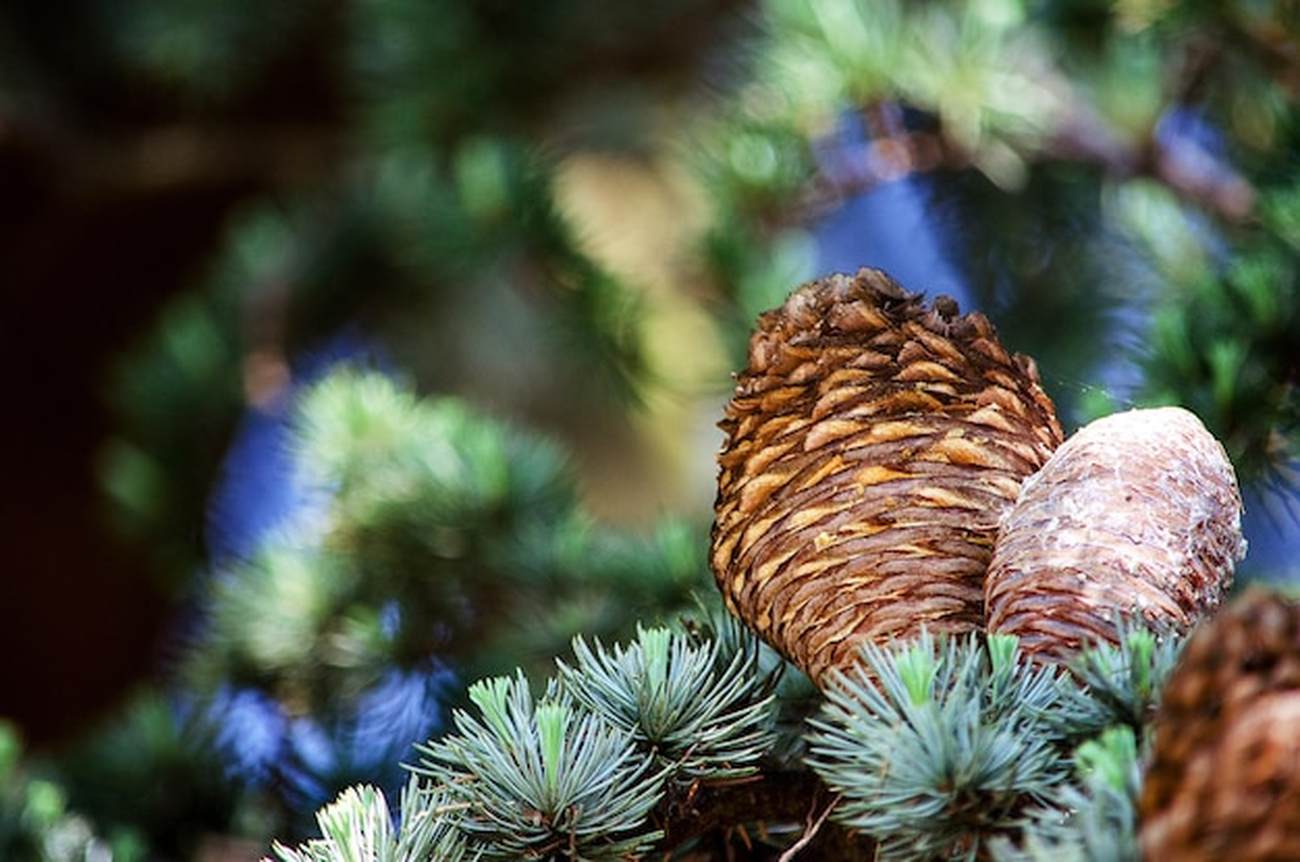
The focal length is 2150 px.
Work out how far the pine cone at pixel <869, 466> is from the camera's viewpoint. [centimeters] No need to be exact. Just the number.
44
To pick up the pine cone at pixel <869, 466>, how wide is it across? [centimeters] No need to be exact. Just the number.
6
